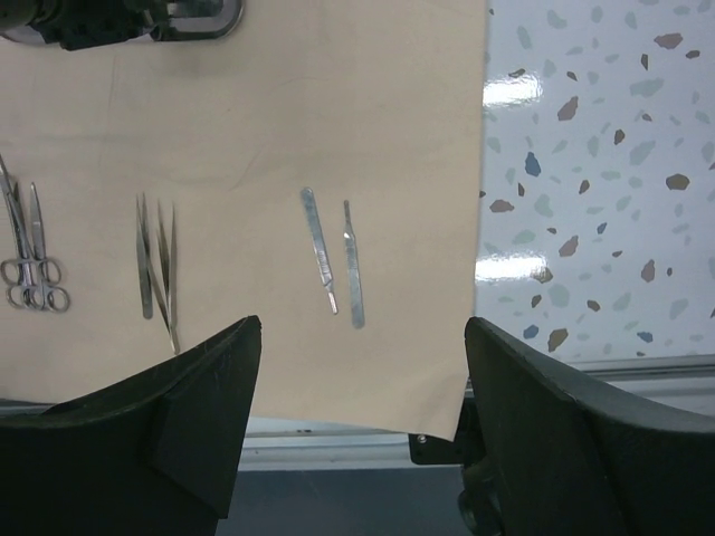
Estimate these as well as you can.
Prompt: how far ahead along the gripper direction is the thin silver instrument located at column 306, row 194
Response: About 23.8 cm, forward only.

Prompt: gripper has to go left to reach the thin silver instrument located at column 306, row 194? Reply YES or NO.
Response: YES

